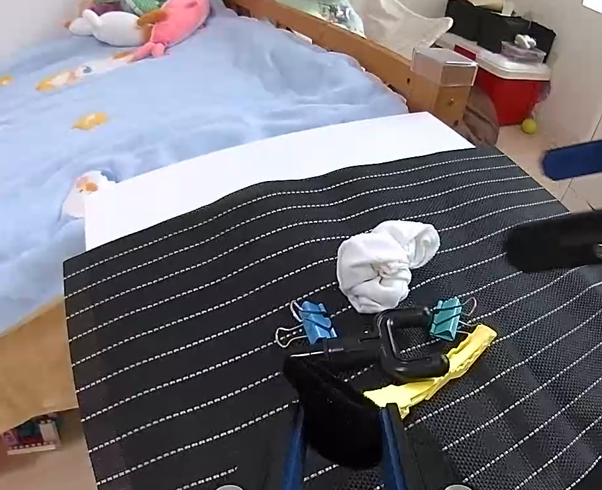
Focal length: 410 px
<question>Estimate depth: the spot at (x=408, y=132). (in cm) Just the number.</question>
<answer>42.1</answer>
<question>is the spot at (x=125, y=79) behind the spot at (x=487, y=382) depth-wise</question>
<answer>yep</answer>
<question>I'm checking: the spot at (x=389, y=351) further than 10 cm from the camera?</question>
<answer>yep</answer>
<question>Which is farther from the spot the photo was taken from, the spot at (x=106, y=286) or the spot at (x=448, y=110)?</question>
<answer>spot at (x=448, y=110)</answer>
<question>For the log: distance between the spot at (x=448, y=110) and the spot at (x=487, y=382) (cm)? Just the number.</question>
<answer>39.7</answer>
